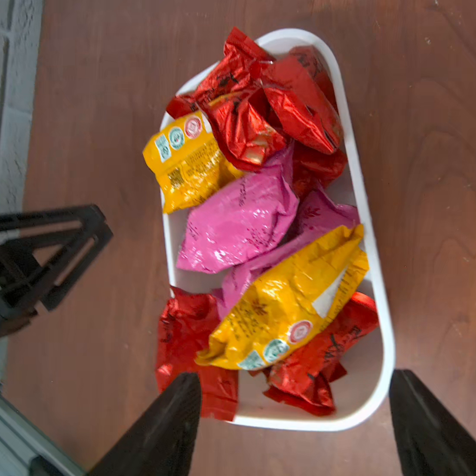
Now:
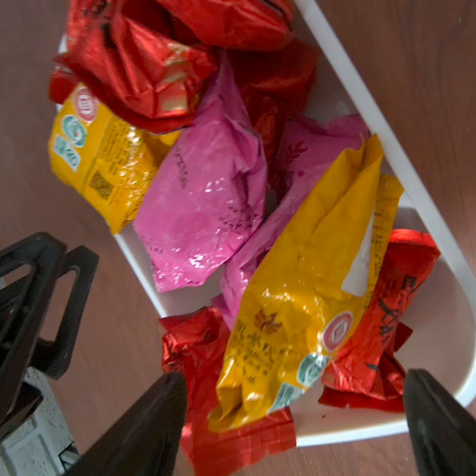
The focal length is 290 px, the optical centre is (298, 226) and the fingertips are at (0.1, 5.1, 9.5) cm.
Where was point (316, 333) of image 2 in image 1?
[287, 325]
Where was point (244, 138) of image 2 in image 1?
[288, 194]
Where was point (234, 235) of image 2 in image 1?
[253, 248]
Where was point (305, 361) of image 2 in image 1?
[272, 342]
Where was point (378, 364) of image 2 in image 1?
[315, 376]
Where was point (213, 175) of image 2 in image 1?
[262, 207]
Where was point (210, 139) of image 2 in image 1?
[267, 186]
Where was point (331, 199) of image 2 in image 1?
[324, 250]
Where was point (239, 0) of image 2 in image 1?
[314, 127]
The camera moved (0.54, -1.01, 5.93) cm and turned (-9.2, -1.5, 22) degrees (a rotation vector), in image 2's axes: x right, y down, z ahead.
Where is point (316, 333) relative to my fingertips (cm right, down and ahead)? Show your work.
Match in image 1: (287, 325)
Lens distortion: small
Corrected for the turn = (287, 325) rotated by (9.2, 1.5, -22) degrees = (322, 272)
Parallax in y = 272 − 333 = -61 px
Pixels from centre = 272 − 226 = 46 px
Depth = (focal length × move down − pixels from centre × move ahead) ÷ parallax = (290 × (-1.01) − 46 × 5.93) ÷ (-61) = (-292.9 − 272.78) ÷ (-61) = -565.68 ÷ (-61) = 9.3 cm
Right of the camera ≈ 0.6 cm
Down from the camera ≈ 3.2 cm
From the fingertips = (right, down, depth) − fingertips = (0.6, 3.2, 9.3) − (0.1, 5.1, 9.5) = (0.5, -1.9, -0.2) cm
Between the fingers? maybe
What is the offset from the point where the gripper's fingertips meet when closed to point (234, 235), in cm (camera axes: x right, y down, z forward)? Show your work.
Match in image 1: (253, 248)
Lens distortion: small
Corrected for the turn = (253, 248) rotated by (9.2, 1.5, -22) degrees = (263, 216)
Parallax in x = 263 − 234 = 29 px
Pixels from centre = 263 − 298 = -35 px
Depth = (focal length × move right − pixels from centre × move ahead) ÷ parallax = (290 × 0.54 − (-35) × 5.93) ÷ 29 = (156.6 − (-207.55)) ÷ 29 = 364.15 ÷ 29 = 12.6 cm
Right of the camera = (x − centre x) × depth ÷ focal length = (234 − 298) × 12.6 ÷ 290 = -2.8 cm
Down from the camera = (y − centre y) × depth ÷ focal length = (235 − 226) × 12.6 ÷ 290 = 0.4 cm
From the fingertips = (right, down, depth) − fingertips = (-2.8, 0.4, 12.6) − (0.1, 5.1, 9.5) = (-2.9, -4.7, 3.1) cm
Between the fingers? no
